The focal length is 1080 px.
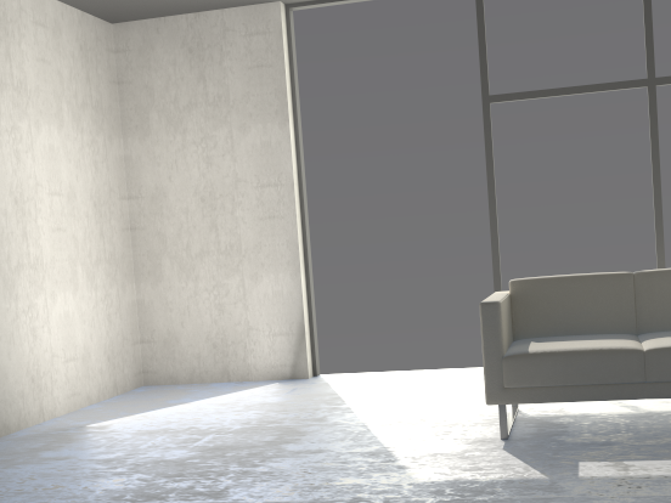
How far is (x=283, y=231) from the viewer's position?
7214mm

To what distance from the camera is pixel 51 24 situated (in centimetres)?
658

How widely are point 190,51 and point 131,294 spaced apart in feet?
5.56

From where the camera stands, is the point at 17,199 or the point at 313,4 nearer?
the point at 17,199

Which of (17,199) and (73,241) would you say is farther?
(73,241)

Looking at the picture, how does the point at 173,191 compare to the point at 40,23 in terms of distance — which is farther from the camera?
the point at 173,191

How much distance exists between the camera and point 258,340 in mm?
7268

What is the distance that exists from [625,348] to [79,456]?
2472mm

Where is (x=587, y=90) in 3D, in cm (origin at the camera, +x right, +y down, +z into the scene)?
(159, -101, 692)

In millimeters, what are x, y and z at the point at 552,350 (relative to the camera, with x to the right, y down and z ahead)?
(908, 416, 4512)

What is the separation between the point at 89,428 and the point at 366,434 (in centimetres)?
166

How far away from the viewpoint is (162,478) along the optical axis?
4263 mm

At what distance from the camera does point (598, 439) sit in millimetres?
4428

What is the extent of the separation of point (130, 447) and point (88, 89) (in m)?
2.86

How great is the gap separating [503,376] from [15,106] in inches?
127

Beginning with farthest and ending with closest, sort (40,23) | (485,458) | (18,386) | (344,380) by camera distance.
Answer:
(344,380), (40,23), (18,386), (485,458)

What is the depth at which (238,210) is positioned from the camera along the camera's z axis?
728 centimetres

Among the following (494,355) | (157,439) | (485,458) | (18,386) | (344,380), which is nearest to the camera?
(485,458)

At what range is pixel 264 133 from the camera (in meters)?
7.23

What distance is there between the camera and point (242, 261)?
728 centimetres

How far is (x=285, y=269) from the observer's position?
7218 millimetres

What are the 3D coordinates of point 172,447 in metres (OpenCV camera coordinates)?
(-0.76, 0.91, 4.94)

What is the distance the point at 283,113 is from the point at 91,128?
1.25 m
